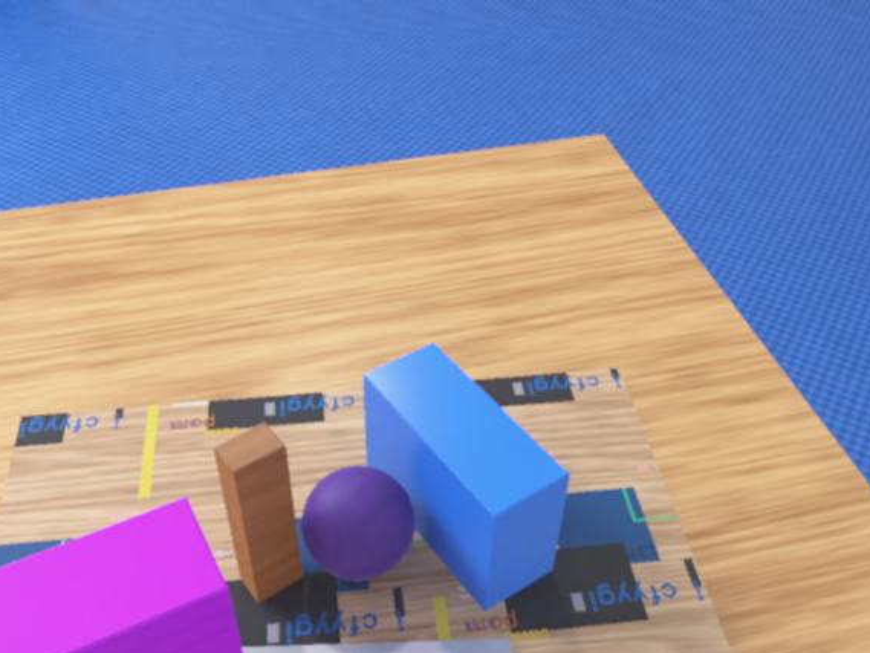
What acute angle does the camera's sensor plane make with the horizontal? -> Approx. 49 deg.
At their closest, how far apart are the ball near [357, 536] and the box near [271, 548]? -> Approx. 0.3 centimeters.
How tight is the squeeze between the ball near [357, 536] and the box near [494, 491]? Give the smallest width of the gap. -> Approx. 0.5 centimeters.
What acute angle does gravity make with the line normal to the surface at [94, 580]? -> Approx. 0 deg.
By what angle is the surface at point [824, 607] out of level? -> Approx. 0 deg.
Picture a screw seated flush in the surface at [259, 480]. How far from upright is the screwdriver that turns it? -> Approx. 90 deg.
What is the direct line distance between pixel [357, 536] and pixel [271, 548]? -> Approx. 4.2 centimeters.
